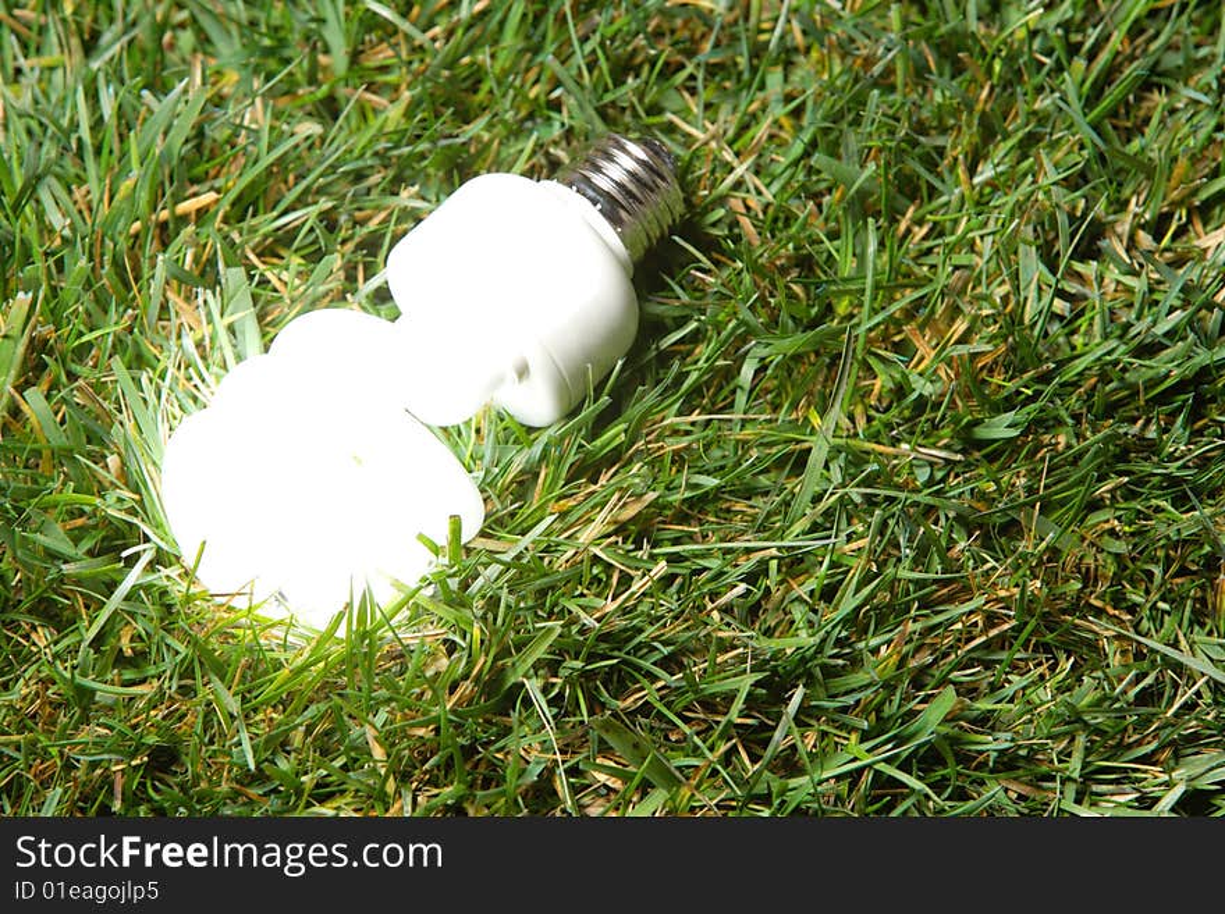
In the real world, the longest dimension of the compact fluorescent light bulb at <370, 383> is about 13 cm.
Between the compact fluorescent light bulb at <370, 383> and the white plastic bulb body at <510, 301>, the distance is 3 cm.
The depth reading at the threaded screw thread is 41 cm.
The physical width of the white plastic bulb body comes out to 5 cm.
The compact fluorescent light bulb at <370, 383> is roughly 5 cm across.
